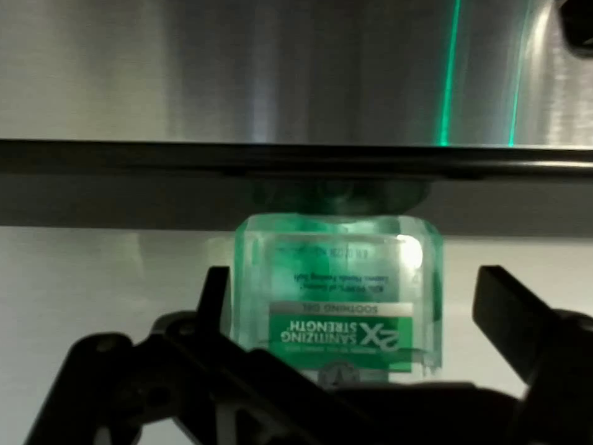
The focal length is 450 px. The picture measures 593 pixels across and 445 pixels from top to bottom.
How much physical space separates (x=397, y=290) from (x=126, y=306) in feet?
0.489

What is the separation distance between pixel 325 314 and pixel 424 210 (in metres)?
0.056

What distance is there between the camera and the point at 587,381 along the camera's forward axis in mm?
92

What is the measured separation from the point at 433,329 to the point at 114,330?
16.0cm

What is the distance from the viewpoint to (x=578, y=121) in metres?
0.145

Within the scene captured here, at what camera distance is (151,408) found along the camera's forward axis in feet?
0.367

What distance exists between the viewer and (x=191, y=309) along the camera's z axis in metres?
0.233

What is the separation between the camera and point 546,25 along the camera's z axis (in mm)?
157

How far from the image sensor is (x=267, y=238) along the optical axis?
0.153m

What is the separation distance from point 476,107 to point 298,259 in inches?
2.88

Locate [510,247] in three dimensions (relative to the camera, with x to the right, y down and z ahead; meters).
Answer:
(0.113, 0.014, 0.250)

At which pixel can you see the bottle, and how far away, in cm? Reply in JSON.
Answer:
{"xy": [338, 303], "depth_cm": 14.7}

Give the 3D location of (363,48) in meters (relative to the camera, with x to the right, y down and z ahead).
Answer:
(0.021, -0.057, 0.150)

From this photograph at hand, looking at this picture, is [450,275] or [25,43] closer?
[25,43]

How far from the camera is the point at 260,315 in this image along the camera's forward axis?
14.6 cm

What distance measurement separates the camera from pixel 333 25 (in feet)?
0.501

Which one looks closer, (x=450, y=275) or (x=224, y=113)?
(x=224, y=113)
